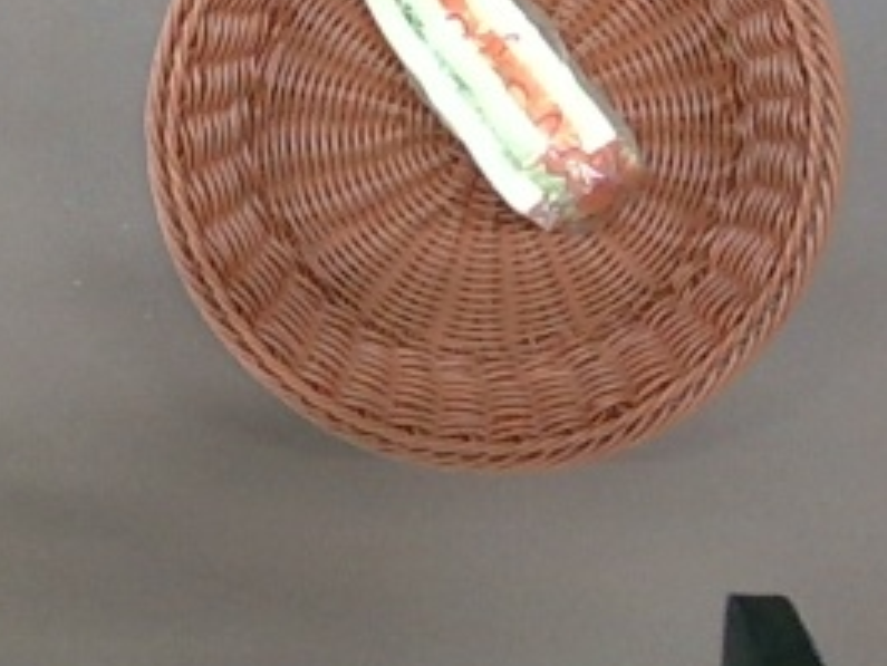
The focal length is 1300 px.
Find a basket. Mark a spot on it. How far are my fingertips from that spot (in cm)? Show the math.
Where the fingertips would meet: pixel (351, 614), depth: about 16.3 cm
Basket: pixel (450, 333), depth: about 60.3 cm
Ahead = object depth - fingertip depth = 60.3 - 16.3 = 44.0 cm
Right of the fingertips: about 1.3 cm
Down from the fingertips: about 1.0 cm
Straight-line distance = sqrt(ahead^2 + right^2 + down^2) = sqrt(44.0^2 + 1.3^2 + 1.0^2) = 44.0 cm
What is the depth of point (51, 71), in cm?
60.3
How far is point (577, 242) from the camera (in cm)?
59.6
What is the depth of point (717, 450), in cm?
62.5
